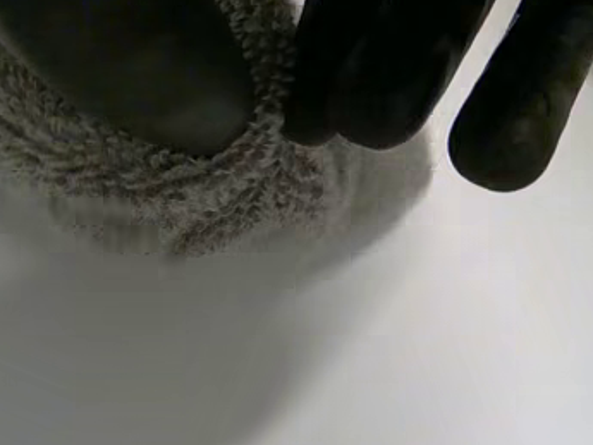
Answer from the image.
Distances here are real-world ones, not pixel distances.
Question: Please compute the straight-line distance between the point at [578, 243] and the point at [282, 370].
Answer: 25.7 cm.

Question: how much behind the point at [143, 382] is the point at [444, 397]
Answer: 6.3 cm.

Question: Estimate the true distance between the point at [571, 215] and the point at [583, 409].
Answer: 16.9 cm.

